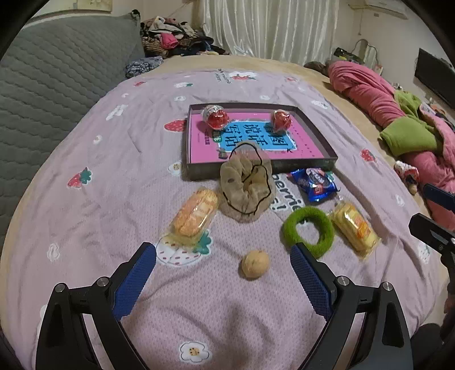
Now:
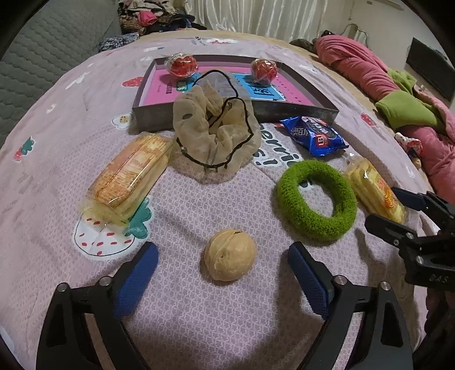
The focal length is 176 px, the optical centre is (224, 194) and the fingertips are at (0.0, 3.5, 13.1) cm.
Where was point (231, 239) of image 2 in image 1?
[257, 255]
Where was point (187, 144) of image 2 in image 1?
[230, 198]
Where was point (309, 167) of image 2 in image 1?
[305, 212]
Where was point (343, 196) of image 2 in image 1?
[325, 230]
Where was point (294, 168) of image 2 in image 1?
[295, 213]
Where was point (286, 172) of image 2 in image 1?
[290, 216]
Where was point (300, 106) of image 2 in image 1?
[306, 159]
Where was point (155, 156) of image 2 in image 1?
[213, 207]
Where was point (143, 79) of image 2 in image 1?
[184, 126]
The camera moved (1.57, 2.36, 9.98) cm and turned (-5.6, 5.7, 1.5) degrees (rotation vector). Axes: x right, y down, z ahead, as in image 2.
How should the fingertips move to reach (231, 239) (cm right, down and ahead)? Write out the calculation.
In image 1: (257, 255)
Lens distortion: small
Without the rotation = (257, 255) rotated by (5.6, -5.7, -1.5) degrees = (240, 235)
Shift in x = 240 - 231 = 9 px, too small to triangulate
Estimated depth ≈ 10.5 cm
Right of the camera = (x - centre x) * depth / focal length = (231 - 224) * 10.5 / 176 = 0.4 cm
Down from the camera = (y - centre y) * depth / focal length = (239 - 194) * 10.5 / 176 = 2.7 cm
From the fingertips = (right, down, depth) - fingertips = (0.4, 2.7, 10.5) - (0.0, 3.5, 13.1) = (0.4, -0.8, -2.6) cm
Is that point where the fingertips would close? maybe
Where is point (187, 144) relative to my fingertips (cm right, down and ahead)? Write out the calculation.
In image 1: (230, 198)
Lens distortion: small
Without the rotation = (230, 198) rotated by (5.6, -5.7, -1.5) degrees = (212, 181)
Shift in y = 181 - 144 = 37 px
Pixels from centre = 181 - 194 = -13 px
Depth = (focal length * move down - pixels from centre * move ahead) / shift = (176 * 2.36 - (-13) * 9.98) / 37 = (415.36 - (-129.74)) / 37 = 545.1 / 37 = 14.7 cm
Right of the camera ≈ -3.2 cm
Down from the camera ≈ -4.4 cm
From the fingertips = (right, down, depth) - fingertips = (-3.2, -4.4, 14.7) - (0.0, 3.5, 13.1) = (-3.2, -7.9, 1.6) cm
Is that point where the fingertips would close? no
